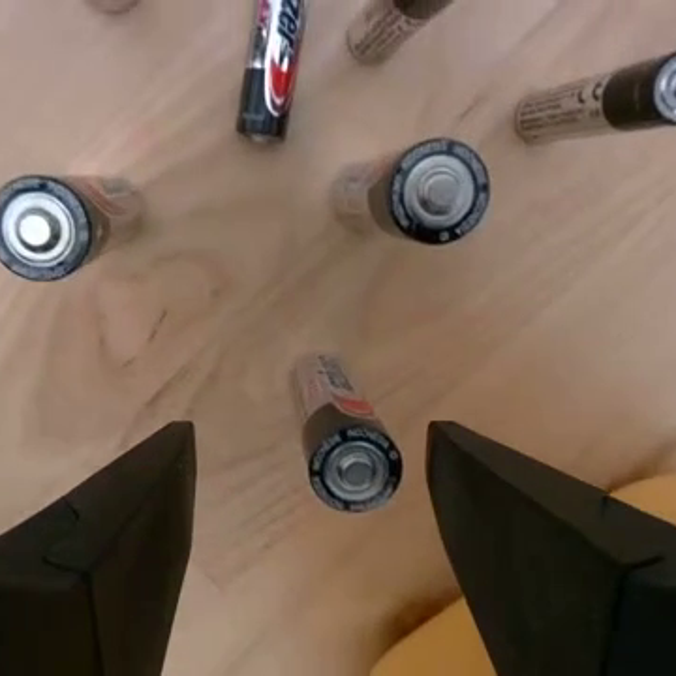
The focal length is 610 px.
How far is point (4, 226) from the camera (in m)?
0.078
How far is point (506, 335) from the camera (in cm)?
13.6
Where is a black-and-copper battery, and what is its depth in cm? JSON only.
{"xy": [652, 94], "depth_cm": 8.4}
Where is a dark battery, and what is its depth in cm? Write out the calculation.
Pixel: (352, 453)
Edges: (303, 439), (381, 426)
Span in pixels = sqrt((381 - 303)^2 + (439 - 426)^2) = 79 px
True span ≈ 1.2 cm
Distance = focal length * true span / span in pixels = 610 * 1.2 / 79 = 9.3 cm
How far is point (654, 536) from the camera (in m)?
0.065
